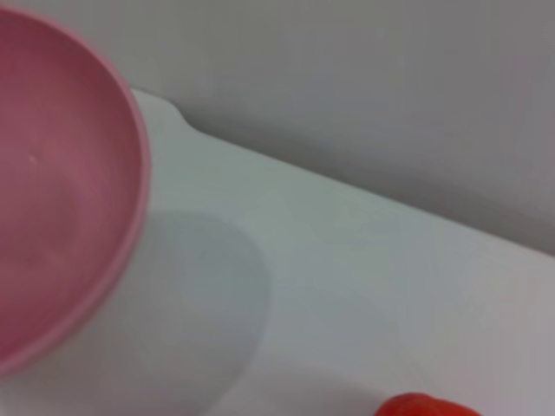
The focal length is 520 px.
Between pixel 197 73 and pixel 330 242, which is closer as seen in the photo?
pixel 330 242

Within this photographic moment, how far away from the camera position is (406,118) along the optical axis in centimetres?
34.9

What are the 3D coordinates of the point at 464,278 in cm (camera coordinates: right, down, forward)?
(11.1, 4.3, 32.5)

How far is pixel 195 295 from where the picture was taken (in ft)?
1.035

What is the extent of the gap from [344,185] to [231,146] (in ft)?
0.322

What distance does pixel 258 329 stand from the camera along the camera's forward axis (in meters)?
0.298

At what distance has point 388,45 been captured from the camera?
32.4cm

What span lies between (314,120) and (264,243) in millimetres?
106

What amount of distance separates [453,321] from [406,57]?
0.524ft

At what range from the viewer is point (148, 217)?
0.362 metres

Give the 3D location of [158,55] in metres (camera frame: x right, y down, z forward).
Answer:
(-0.103, -0.126, 0.435)

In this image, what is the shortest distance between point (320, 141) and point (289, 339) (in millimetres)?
166

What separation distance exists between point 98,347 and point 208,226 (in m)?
0.105

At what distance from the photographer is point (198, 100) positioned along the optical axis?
0.443 metres

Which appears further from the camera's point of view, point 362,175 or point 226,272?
point 362,175

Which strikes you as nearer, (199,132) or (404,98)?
(404,98)

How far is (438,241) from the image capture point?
1.138ft

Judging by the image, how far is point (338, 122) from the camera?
1.246 ft

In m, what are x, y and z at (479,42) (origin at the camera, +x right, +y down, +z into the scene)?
(0.109, -0.093, 0.295)

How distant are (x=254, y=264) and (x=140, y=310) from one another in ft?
0.242

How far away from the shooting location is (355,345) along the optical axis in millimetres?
291
